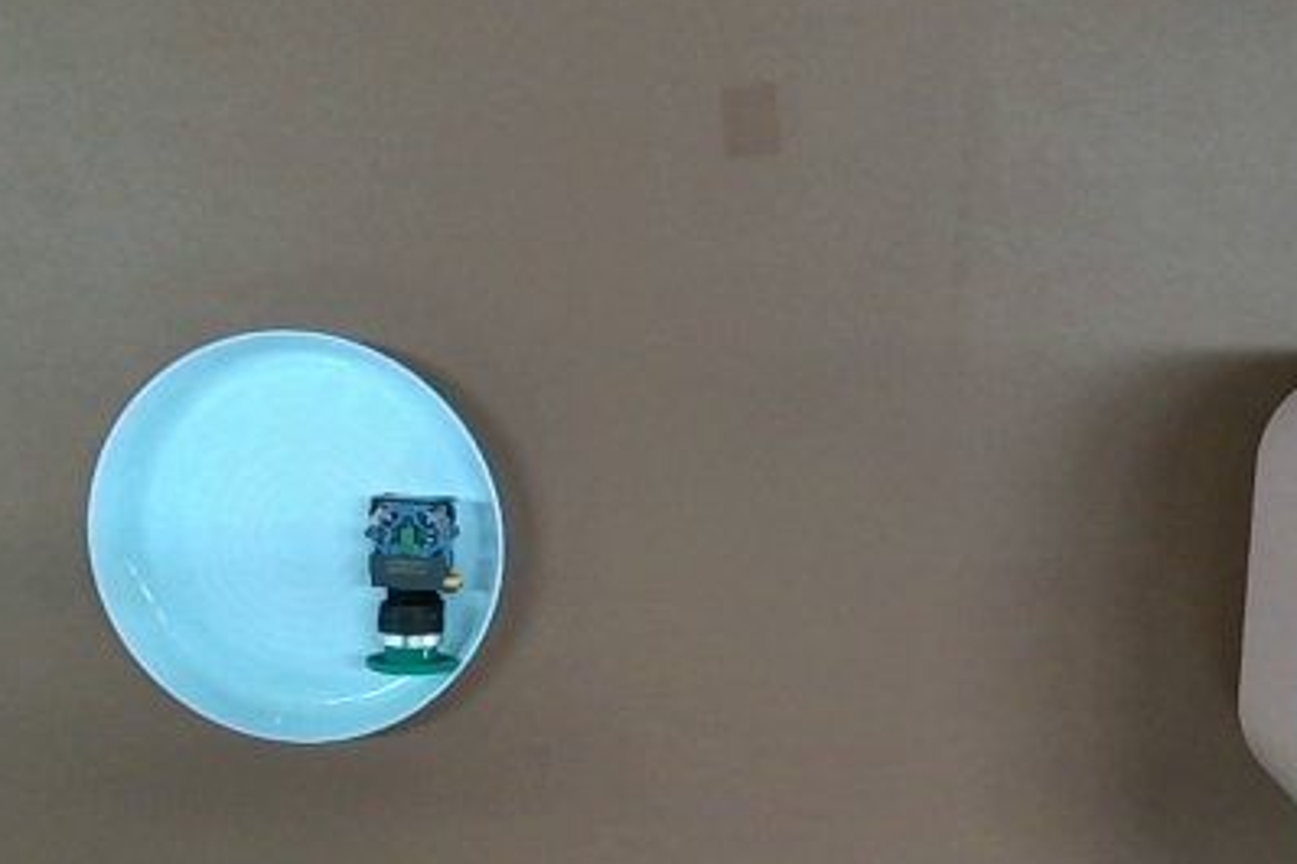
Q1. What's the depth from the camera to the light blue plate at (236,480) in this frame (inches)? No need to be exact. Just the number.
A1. 22

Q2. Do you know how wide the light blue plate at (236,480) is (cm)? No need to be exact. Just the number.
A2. 18

